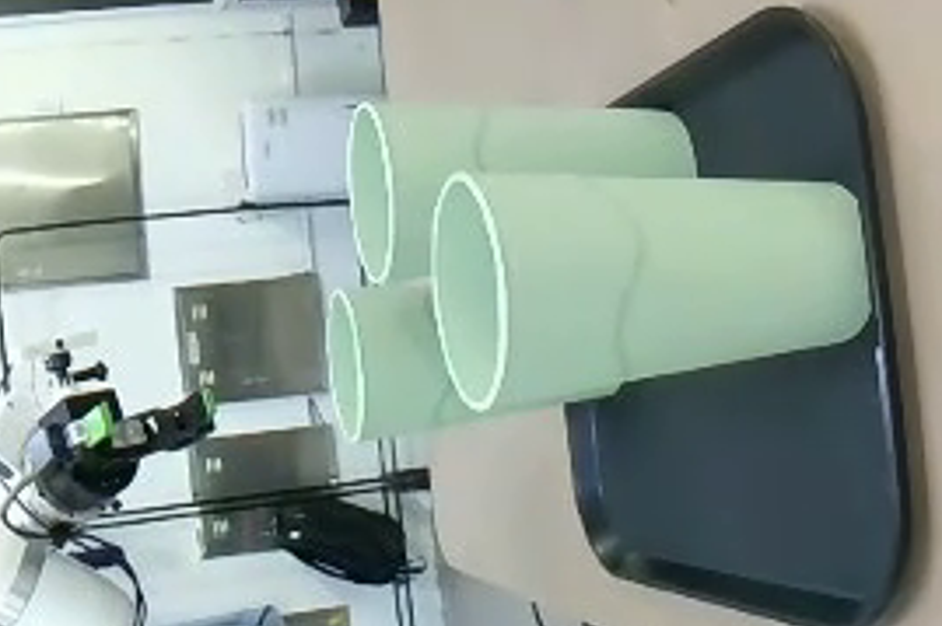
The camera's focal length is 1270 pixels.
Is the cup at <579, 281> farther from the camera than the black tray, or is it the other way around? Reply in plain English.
the black tray
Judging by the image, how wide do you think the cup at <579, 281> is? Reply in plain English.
It's about 7.1 cm across.
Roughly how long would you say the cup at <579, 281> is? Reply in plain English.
Roughly 17.0 cm at its longest.
